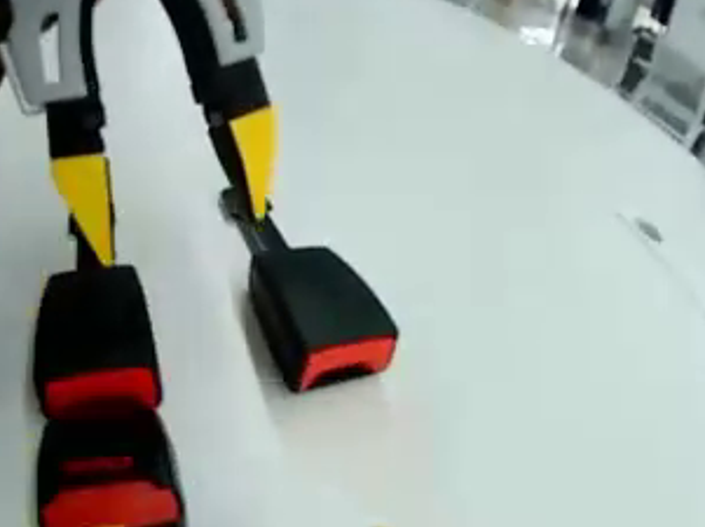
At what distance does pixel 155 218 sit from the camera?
278 mm

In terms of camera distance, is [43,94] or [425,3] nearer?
[43,94]

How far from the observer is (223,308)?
0.780 ft

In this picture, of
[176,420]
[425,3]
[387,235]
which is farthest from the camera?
[425,3]

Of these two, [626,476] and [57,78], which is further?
[626,476]

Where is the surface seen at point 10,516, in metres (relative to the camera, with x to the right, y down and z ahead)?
(-0.121, 0.093, 0.131)

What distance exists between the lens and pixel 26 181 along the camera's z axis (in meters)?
0.281

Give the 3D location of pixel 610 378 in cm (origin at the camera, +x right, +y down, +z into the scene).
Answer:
(16.5, 6.4, 27.5)

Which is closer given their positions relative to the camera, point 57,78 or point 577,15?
point 57,78

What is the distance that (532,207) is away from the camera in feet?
1.338

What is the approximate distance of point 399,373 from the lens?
0.771 ft

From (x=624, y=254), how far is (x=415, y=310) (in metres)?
0.253

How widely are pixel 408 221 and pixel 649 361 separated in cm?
20.0

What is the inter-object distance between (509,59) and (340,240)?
2.526 feet

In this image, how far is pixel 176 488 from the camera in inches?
5.61

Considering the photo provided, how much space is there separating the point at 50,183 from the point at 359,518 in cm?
27.8

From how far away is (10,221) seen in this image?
0.814ft

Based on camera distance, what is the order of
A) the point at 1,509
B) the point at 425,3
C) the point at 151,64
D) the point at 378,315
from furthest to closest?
1. the point at 425,3
2. the point at 151,64
3. the point at 378,315
4. the point at 1,509

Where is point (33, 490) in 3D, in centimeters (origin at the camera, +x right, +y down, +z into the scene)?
(-11.6, 8.5, 14.2)

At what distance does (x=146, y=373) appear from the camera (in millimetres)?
168

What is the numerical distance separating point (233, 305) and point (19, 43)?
6.19 inches

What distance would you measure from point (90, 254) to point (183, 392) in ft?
0.315

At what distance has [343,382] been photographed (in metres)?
0.222
